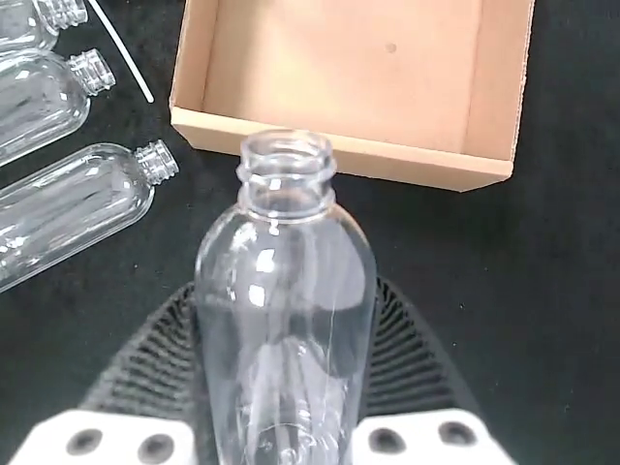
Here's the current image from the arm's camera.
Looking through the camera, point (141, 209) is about 0.222 meters away.
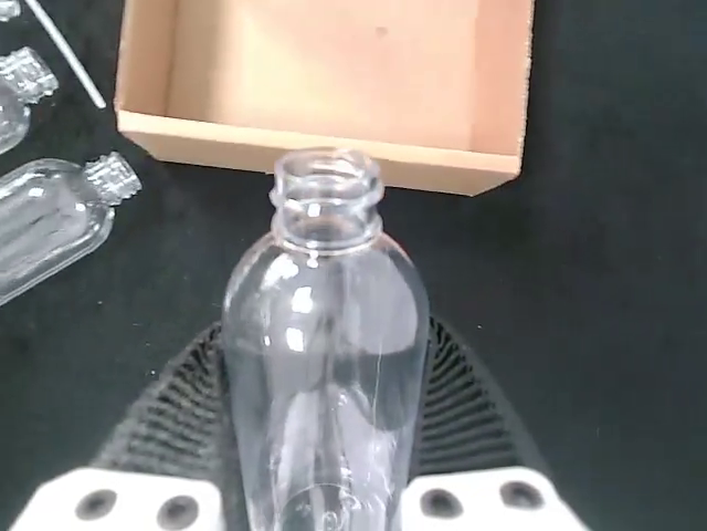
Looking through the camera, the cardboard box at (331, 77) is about 0.241 meters away.
